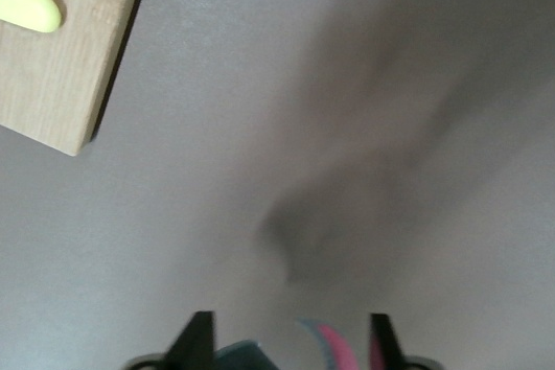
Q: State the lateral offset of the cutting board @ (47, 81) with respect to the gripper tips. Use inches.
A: left: 5.9 inches
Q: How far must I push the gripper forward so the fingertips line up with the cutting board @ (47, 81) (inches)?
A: around 3.5 inches
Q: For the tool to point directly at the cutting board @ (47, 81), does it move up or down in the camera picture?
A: up
